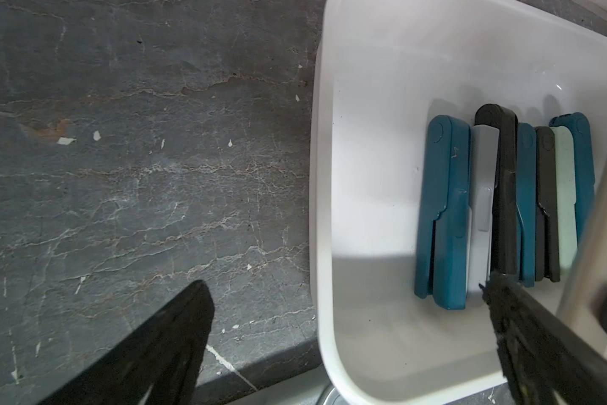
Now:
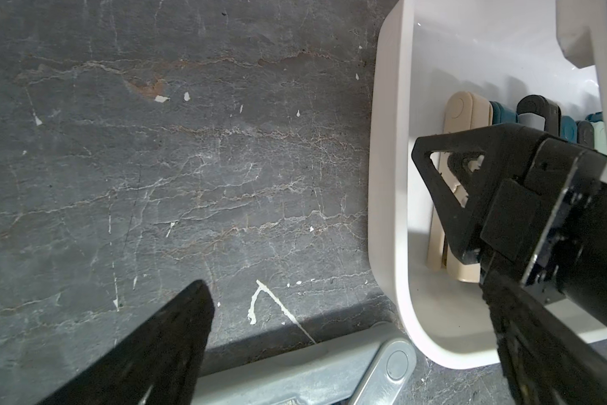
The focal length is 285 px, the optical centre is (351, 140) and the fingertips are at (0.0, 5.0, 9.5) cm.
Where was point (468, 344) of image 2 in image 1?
[409, 388]
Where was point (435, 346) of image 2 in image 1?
[362, 397]
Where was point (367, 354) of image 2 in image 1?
[310, 401]
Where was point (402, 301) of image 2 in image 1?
[326, 346]
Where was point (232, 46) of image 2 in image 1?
[150, 76]
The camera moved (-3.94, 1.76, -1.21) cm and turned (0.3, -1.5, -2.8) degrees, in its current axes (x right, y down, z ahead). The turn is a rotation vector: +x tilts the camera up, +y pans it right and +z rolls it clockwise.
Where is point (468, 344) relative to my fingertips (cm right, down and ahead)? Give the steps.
Match in image 1: (409, 388)
Lens distortion: small
Corrected for the turn = (409, 388) rotated by (-0.3, 1.5, 2.8) degrees = (405, 395)
Shift in x = 405 - 468 = -63 px
Pixels from centre = 405 - 351 = 54 px
Depth = (focal length * move right - pixels from centre * move ahead) / shift = (285 * (-3.94) - 54 * (-1.21)) / (-63) = (-1122.9 - (-65.34)) / (-63) = -1057.56 / (-63) = 16.8 cm
Right of the camera ≈ 6.9 cm
Down from the camera ≈ 11.4 cm
Offset = (right, down, depth) - fingertips = (6.9, 11.4, 16.8) - (0.0, 5.0, 9.5) = (6.9, 6.4, 7.3) cm
If I closed now, would that point be between the fingertips? no
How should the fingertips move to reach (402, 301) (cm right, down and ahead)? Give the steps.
Match in image 1: (326, 346)
Lens distortion: small
Corrected for the turn = (326, 346) rotated by (-0.3, 1.5, 2.8) degrees = (323, 346)
Shift in x = 323 - 402 = -79 px
Pixels from centre = 323 - 351 = -28 px
Depth = (focal length * move right - pixels from centre * move ahead) / shift = (285 * (-3.94) - (-28) * (-1.21)) / (-79) = (-1122.9 - 33.88) / (-79) = -1156.78 / (-79) = 14.6 cm
Right of the camera ≈ 2.6 cm
Down from the camera ≈ 7.8 cm
Offset = (right, down, depth) - fingertips = (2.6, 7.8, 14.6) - (0.0, 5.0, 9.5) = (2.6, 2.8, 5.1) cm
If I closed now, would that point be between the fingertips? no
